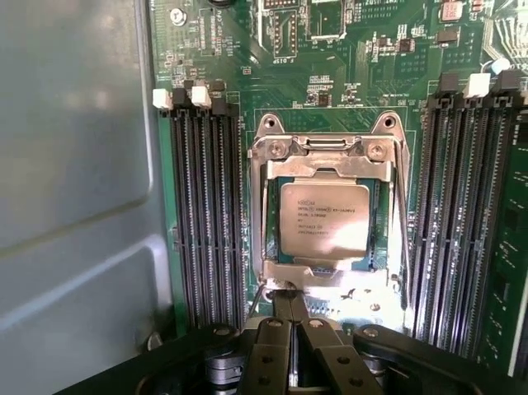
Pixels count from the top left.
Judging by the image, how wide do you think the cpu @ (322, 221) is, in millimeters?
About 43mm.

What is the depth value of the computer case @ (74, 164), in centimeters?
About 12.9cm.

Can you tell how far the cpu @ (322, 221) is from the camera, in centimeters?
About 15.9cm.

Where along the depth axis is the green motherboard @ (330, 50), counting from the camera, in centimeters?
About 14.9cm.

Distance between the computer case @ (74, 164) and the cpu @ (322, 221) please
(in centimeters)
About 11.2cm.

